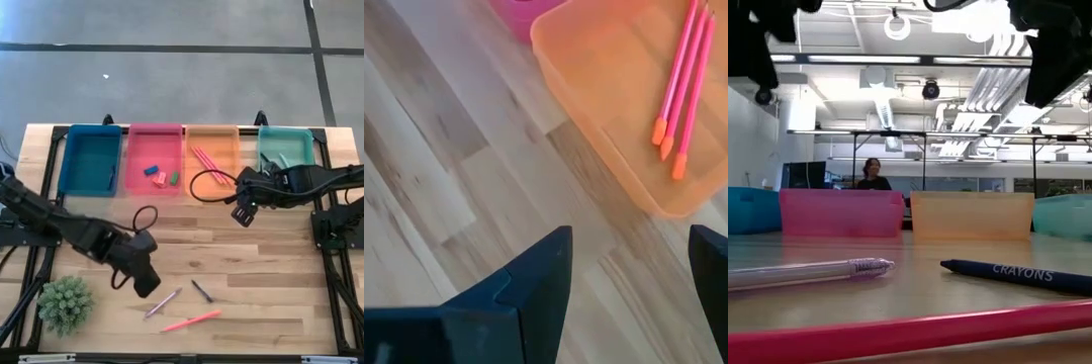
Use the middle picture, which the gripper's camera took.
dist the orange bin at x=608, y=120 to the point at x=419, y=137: 6.6 inches
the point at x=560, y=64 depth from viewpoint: 12.6 inches
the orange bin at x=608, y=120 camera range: 12.0 inches
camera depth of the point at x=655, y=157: 11.7 inches
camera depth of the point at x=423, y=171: 11.8 inches
